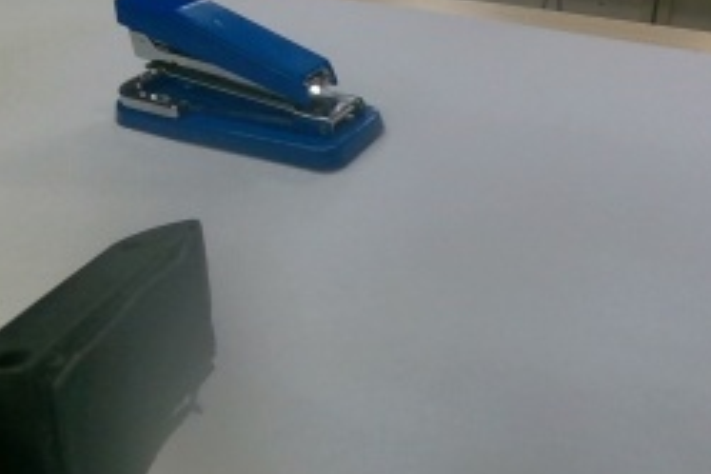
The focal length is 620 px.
Question: For a 100 mm opening, is the stapler at (229, 92) narrow enough? Write 1 for yes and 0 for no.
Answer: 1

